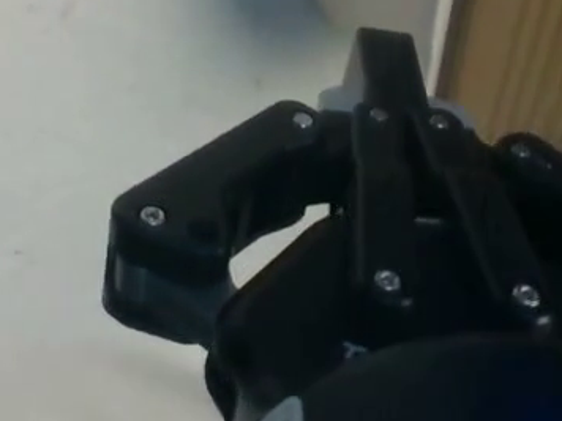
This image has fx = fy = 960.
Prompt: Is the surface at (19, 249) further away from the camera than the surface at (134, 412)? Write 1 for yes and 0 for no.
Response: 0

Prompt: From the surface at (122, 347), how far is the surface at (19, 249), in centimeters? Digits only.
Response: 12.8

Prompt: What depth would a depth sensor at the camera report for the surface at (278, 27), in centimeters? Digits only.
Response: 52.9

Prompt: For my depth test, please say which of the surface at (122, 347) and the surface at (215, 93) is the farther object.
Response: surface at (122, 347)

Prompt: distance from camera to the surface at (332, 43), in centimeters? Digits only.
Response: 55.6

Prompt: distance from camera to the surface at (8, 415), in centimeters? Digits only.
Response: 62.5

